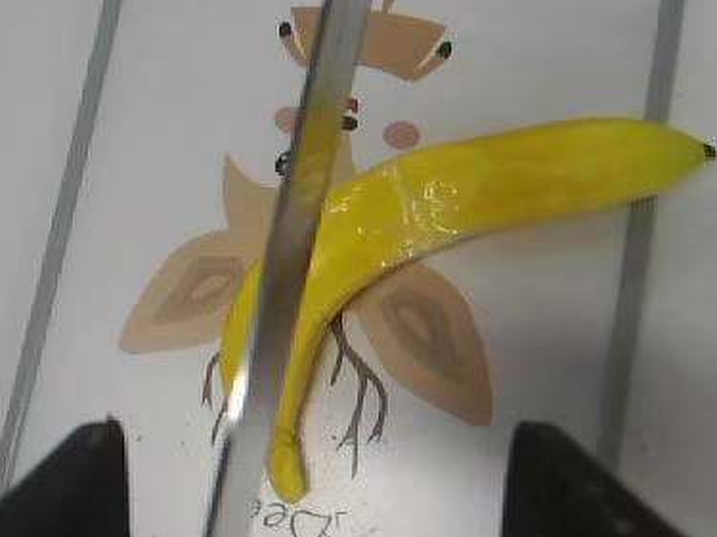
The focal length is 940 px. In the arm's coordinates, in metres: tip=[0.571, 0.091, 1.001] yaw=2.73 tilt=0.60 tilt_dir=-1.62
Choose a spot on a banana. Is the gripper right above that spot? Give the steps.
Banana: pixel (433, 197)
Where the gripper would land: (451, 461)
Error right in the picture ≈ 0.000 m
Error up in the picture ≈ 0.086 m
Picture right, in the arm's axes = (cos(yaw), sin(yaw)) = (cos(2.73), sin(2.73)) = (-0.916, 0.400)
Picture up, in the arm's axes = (-sin(yaw), cos(yaw)) = (-0.400, -0.916)
Move = error right × picture right + error up × picture up = 0.000 × (-0.916, 0.400) + 0.086 × (-0.400, -0.916) = (-0.034, -0.079) m
New position = tip + move = (0.571, 0.091) + (-0.034, -0.079) = (0.537, 0.012) m
Distance to move = √((-0.034)² + (-0.079)²) = 0.086 m
Lined up (within 0.02 m)? 0.086 ≥ 0.02, so no
